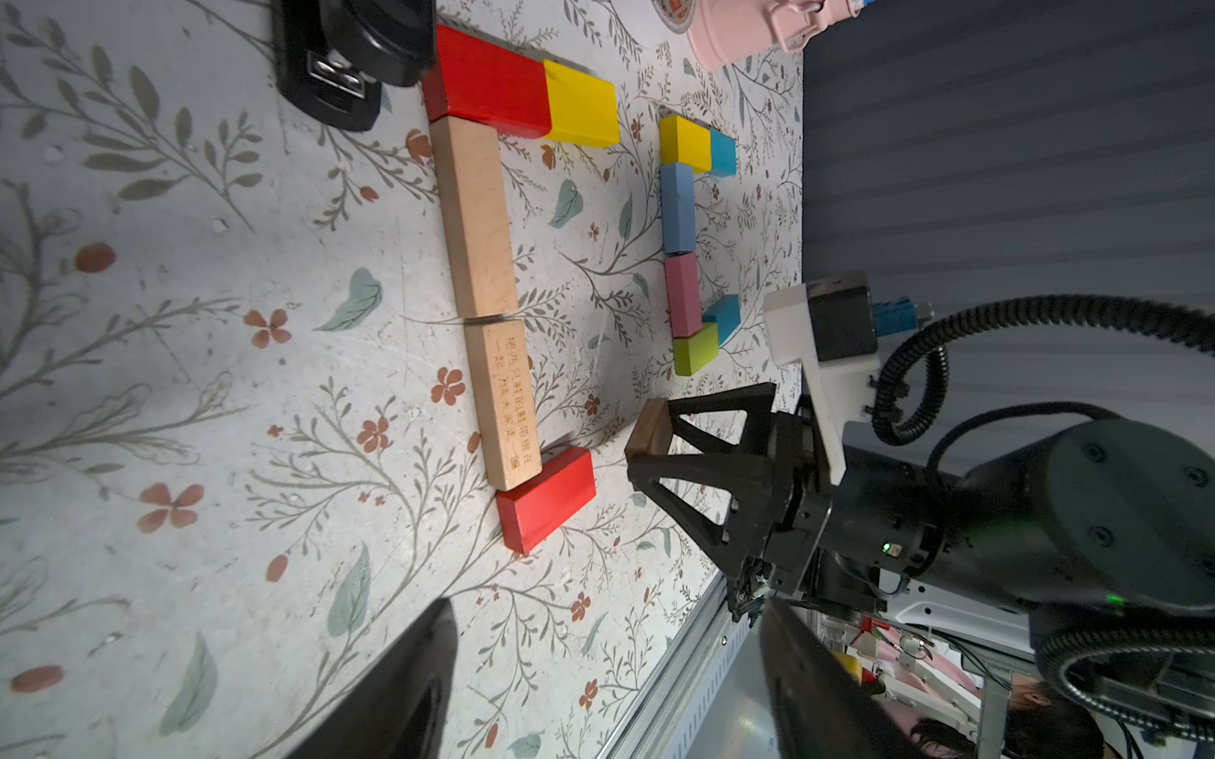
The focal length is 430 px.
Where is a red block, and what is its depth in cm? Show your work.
Location: (487, 85)
Edges: (483, 123), (496, 45)
Span in the image = sqrt((496 - 483)^2 + (123 - 45)^2) = 79 px
True span ≈ 3.3 cm
Distance = focal length * true span / span in the image = 430 * 3.3 / 79 = 18.0 cm
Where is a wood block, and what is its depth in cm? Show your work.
Location: (500, 375)
Edges: (492, 322), (515, 486)
Span in the image = sqrt((515 - 492)^2 + (486 - 322)^2) = 166 px
True span ≈ 7.4 cm
Distance = focal length * true span / span in the image = 430 * 7.4 / 166 = 19.2 cm
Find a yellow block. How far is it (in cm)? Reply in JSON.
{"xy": [579, 96], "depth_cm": 22.5}
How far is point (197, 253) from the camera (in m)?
0.12
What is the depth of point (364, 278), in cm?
15.9
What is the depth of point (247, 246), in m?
0.13
